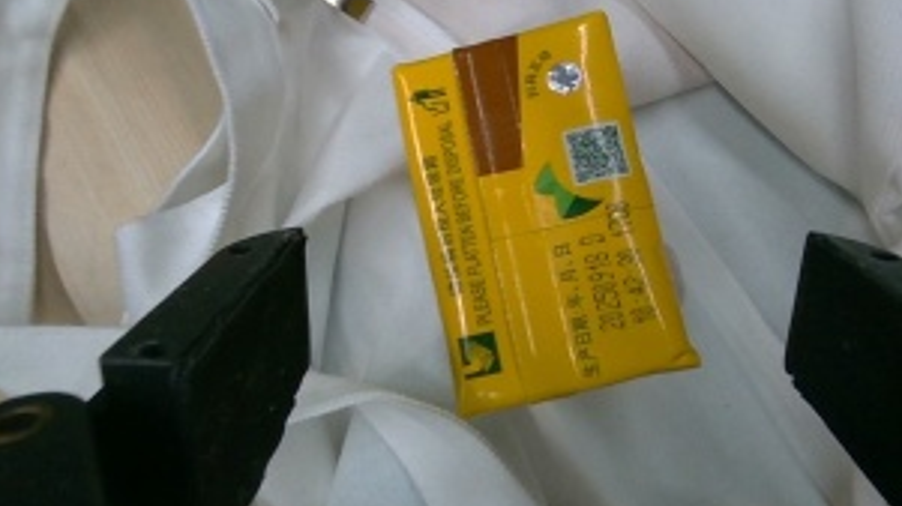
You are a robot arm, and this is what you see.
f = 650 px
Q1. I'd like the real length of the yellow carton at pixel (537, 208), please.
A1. Around 6.2 centimeters long.

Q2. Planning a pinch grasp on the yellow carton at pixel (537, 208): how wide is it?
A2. That'd be about 3.8 centimeters.

